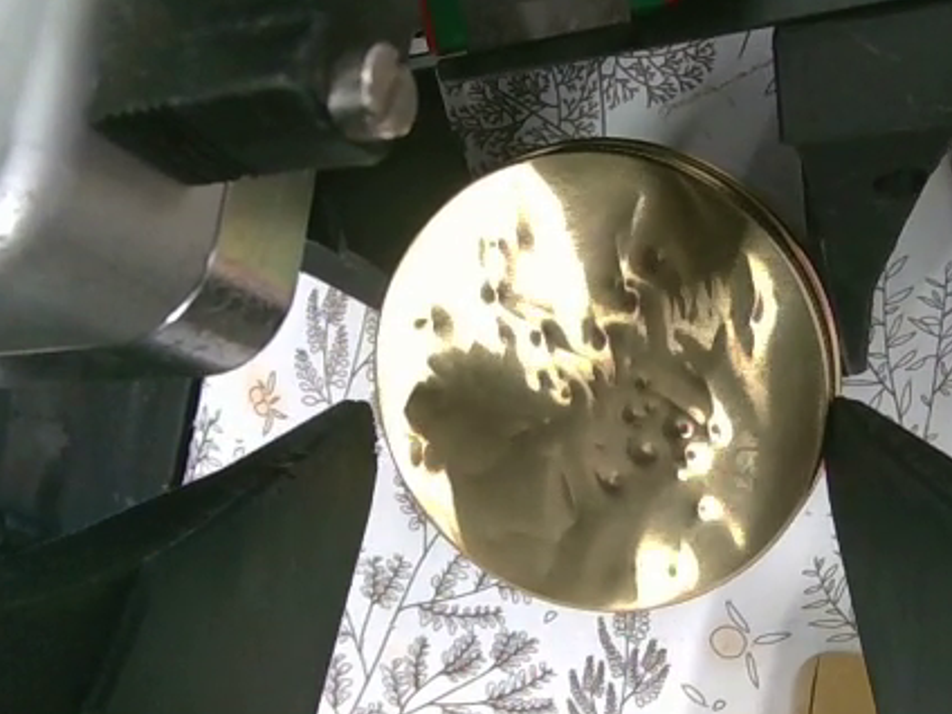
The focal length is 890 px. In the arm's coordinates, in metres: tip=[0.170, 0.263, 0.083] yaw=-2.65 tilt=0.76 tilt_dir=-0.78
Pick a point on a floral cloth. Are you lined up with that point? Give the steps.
Floral cloth: at (495, 712)
Where the gripper would land if lowered vertically: (604, 417)
Offset right in the image ≈ -0.052 m
Offset up in the image ≈ -0.110 m
Image right, in the arm's axes = (cos(yaw), sin(yaw)) = (cos(-2.65), sin(-2.65)) = (-0.882, -0.472)
Image up, in the arm's axes = (-sin(yaw), cos(yaw)) = (0.472, -0.882)
Move = offset right × image right + offset up × image up = -0.052 × (-0.882, -0.472) + (-0.110) × (0.472, -0.882) = (-0.006, 0.122) m
New position = tip + move = (0.170, 0.263) + (-0.006, 0.122) = (0.164, 0.385) m
Length of the move = √((-0.006)² + 0.122²) = 0.122 m
Lined up (within 0.02 m)? 0.122 ≥ 0.02, so no
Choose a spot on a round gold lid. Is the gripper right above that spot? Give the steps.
Round gold lid: at (609, 367)
Where the gripper would land if lowered vertically: (604, 417)
Offset right in the image ≈ 0.001 m
Offset up in the image ≈ 0.008 m
Image right, in the arm's axes = (cos(yaw), sin(yaw)) = (cos(-2.65), sin(-2.65)) = (-0.882, -0.472)
Image up, in the arm's axes = (-sin(yaw), cos(yaw)) = (0.472, -0.882)
Move = offset right × image right + offset up × image up = 0.001 × (-0.882, -0.472) + 0.008 × (0.472, -0.882) = (0.003, -0.008) m
New position = tip + move = (0.170, 0.263) + (0.003, -0.008) = (0.173, 0.255) m
Length of the move = √(0.003² + (-0.008)²) = 0.009 m
Lined up (within 0.02 m)? 0.009 < 0.02, so yes
